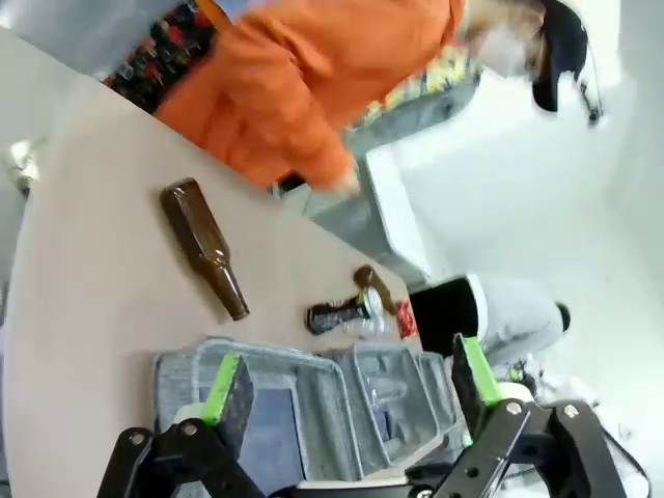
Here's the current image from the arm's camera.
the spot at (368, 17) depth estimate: 50.2 cm
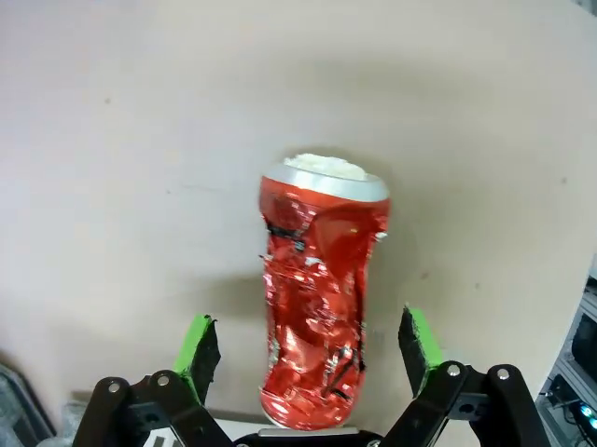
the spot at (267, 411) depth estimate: 15.3 cm
